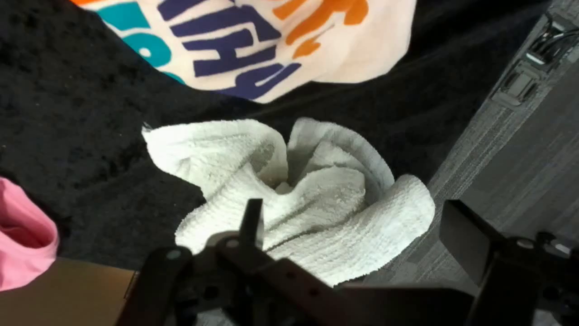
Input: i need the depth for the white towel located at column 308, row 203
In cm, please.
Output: 21.6
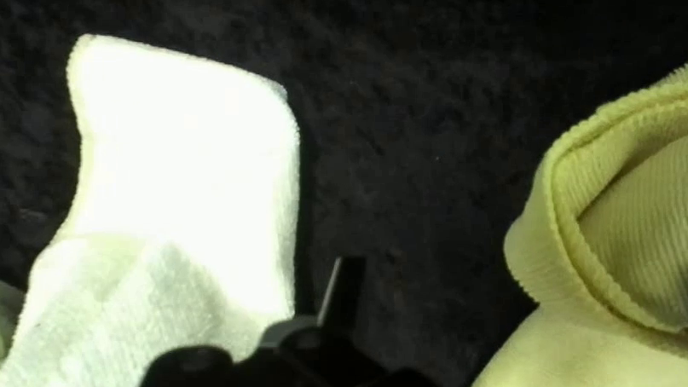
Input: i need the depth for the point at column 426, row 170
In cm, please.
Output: 24.8
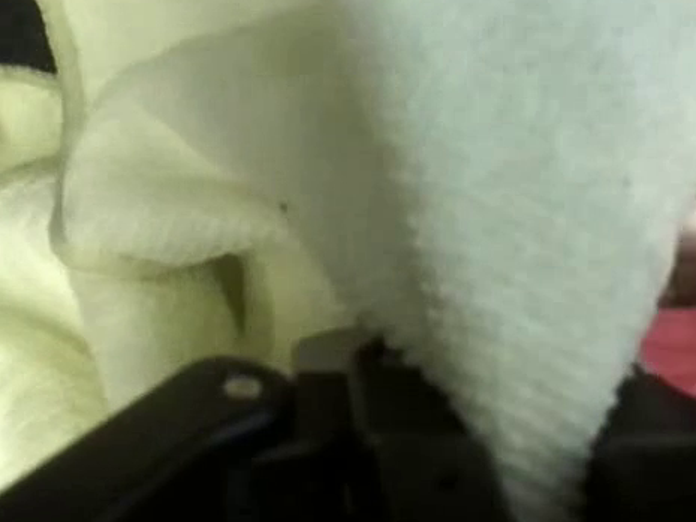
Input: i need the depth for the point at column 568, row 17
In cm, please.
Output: 12.9
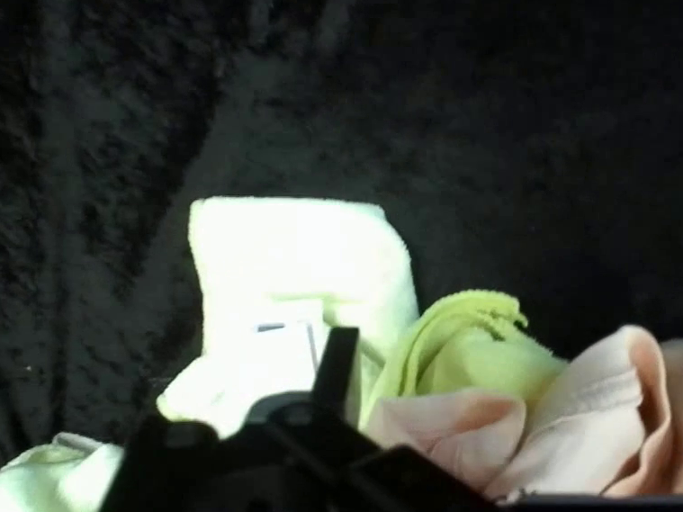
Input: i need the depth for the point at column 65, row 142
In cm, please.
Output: 31.7
